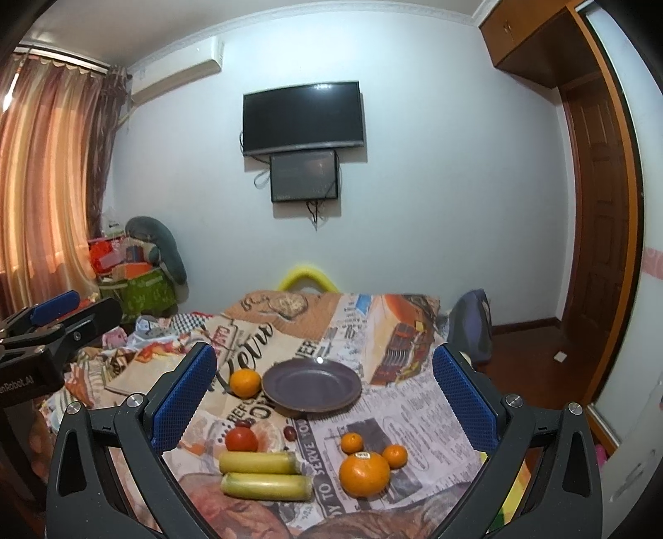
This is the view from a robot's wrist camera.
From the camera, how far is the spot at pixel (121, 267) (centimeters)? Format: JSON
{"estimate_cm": 123.0}
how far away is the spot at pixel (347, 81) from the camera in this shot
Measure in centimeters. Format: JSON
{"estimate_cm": 122.4}
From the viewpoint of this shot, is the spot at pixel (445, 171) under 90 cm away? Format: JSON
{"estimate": false}
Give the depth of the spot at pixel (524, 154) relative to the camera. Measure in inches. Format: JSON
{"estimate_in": 49.3}
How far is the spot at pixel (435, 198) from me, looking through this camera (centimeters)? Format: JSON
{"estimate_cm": 142.0}
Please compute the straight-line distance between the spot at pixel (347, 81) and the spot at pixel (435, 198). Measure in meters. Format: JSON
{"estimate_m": 0.904}
